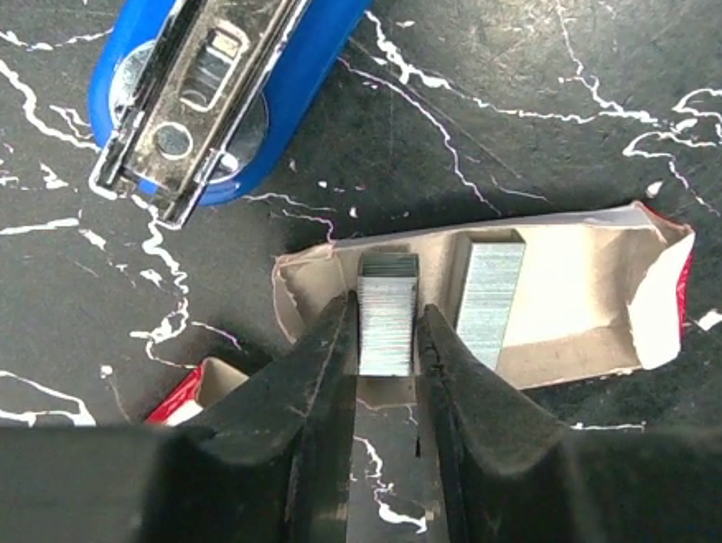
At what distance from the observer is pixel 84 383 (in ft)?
0.549

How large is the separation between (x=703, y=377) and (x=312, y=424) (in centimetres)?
13.2

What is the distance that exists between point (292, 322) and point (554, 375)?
0.062 m

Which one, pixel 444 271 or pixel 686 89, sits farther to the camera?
pixel 444 271

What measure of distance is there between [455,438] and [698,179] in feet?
0.317

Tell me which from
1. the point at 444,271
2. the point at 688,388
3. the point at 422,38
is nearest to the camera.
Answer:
the point at 422,38

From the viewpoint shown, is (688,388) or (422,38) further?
(688,388)

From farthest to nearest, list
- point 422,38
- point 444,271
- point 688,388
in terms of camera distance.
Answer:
1. point 688,388
2. point 444,271
3. point 422,38

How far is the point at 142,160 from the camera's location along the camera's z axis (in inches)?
4.03

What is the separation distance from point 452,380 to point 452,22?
67 millimetres

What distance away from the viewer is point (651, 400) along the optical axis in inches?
6.78

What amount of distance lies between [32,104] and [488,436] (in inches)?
4.27

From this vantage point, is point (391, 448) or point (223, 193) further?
point (391, 448)

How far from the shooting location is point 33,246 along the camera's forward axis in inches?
5.72

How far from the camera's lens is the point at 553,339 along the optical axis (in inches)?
6.05

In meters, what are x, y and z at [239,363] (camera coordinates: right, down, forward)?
(-0.030, 0.023, 0.164)

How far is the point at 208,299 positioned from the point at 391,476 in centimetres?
7.6

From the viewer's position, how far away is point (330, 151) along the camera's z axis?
0.133 m

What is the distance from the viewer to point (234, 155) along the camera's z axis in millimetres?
123

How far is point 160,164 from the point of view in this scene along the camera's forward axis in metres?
0.103

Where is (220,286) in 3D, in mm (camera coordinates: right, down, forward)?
(-32, 3, 151)

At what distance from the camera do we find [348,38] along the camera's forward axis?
0.395 feet

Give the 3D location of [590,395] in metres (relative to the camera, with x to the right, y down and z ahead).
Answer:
(0.061, 0.033, 0.171)
